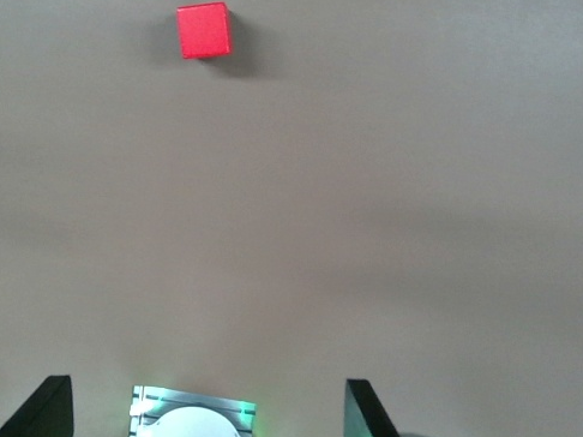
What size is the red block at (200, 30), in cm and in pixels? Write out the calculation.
Actual size ≈ 5.5 cm
Endpoints: (179, 33), (229, 28)
Apparent size = sqrt((229 - 179)^2 + (33 - 28)^2) = 50 px
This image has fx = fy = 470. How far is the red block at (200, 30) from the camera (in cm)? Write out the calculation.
Distance = focal length * actual size / apparent size = 470 * 5.5 / 50 = 51.7 cm
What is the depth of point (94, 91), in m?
0.58
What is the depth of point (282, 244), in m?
0.63
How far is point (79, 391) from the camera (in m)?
0.73
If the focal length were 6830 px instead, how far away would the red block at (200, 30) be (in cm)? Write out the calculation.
Distance = focal length * actual size / apparent size = 6830 * 5.5 / 50 = 751.3 cm
